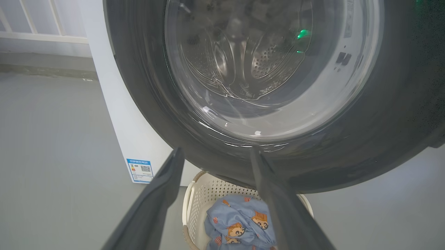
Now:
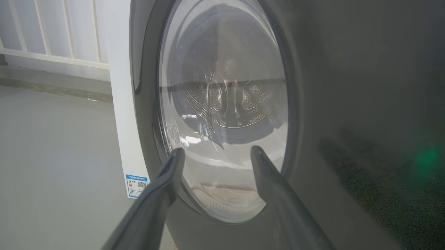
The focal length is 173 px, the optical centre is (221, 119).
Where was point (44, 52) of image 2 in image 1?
[30, 31]
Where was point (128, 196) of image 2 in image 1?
[133, 181]
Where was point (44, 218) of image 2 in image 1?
[46, 208]
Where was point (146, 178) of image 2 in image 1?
[149, 162]
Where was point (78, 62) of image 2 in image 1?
[67, 39]
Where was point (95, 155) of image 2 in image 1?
[95, 138]
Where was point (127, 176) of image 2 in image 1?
[128, 160]
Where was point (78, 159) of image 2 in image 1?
[78, 143]
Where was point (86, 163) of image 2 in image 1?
[87, 147]
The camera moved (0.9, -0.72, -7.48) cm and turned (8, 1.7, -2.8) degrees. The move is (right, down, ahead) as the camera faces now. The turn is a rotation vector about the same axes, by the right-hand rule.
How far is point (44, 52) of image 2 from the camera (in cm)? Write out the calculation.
Match in image 1: (30, 31)
Lens distortion: too large to triangulate
Depth by eye ~ 98.2 cm
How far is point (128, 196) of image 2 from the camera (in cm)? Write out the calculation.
Match in image 1: (133, 181)
Lens distortion: small
Without the rotation = (133, 181) rotated by (-8, -1.7, 2.8) degrees = (117, 206)
Shift in x = 117 - 128 = -11 px
Pixels from centre = 117 - 221 = -104 px
Depth = (focal length * move right - pixels from centre * move ahead) / shift = (173 * 0.9 - (-104) * (-7.48)) / (-11) = (155.7 - 777.92) / (-11) = -622.22 / (-11) = 56.6 cm
